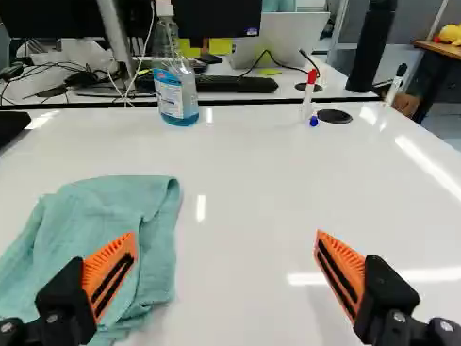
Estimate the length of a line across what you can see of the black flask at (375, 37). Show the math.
Physical span ≈ 7.1 cm
Opposite edges: (360, 35), (386, 40)
Apparent span = √((386 − 360)² + (40 − 35)²) = 26 px
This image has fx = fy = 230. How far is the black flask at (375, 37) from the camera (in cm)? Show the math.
Distance = focal length × physical span ÷ apparent span = 230 × 7.1 ÷ 26 = 62.8 cm
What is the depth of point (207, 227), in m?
0.304
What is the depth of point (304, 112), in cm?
54.3
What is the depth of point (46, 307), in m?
0.102
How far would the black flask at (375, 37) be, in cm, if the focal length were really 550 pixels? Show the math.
Distance = focal length × physical span ÷ apparent span = 550 × 7.1 ÷ 26 = 150.2 cm
